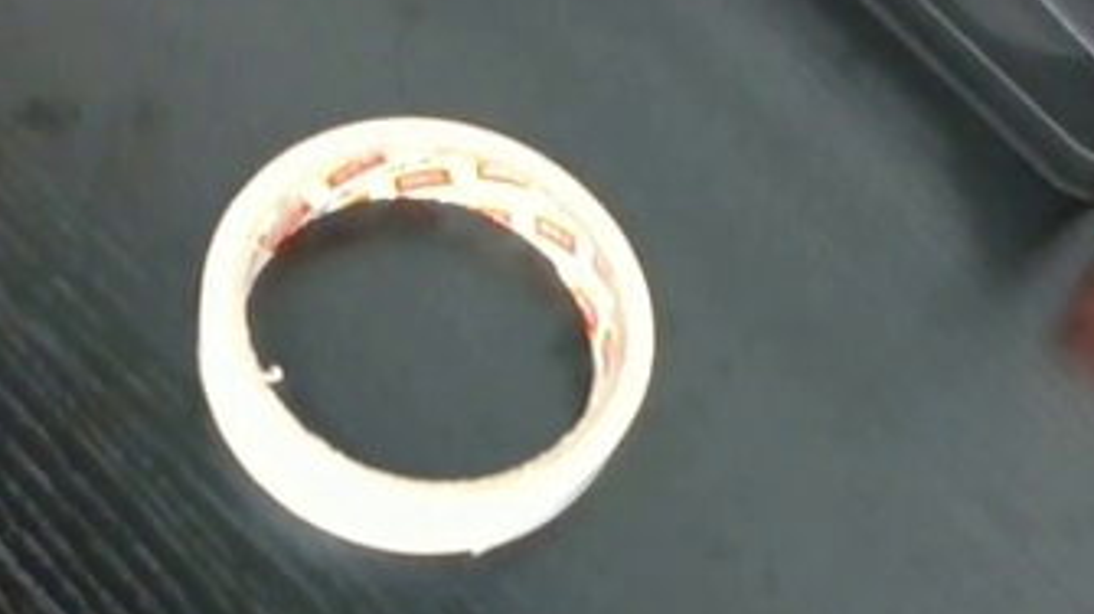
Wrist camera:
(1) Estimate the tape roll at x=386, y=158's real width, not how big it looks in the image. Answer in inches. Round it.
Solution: 4 inches
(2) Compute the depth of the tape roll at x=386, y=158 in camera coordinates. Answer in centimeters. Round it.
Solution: 42 centimeters
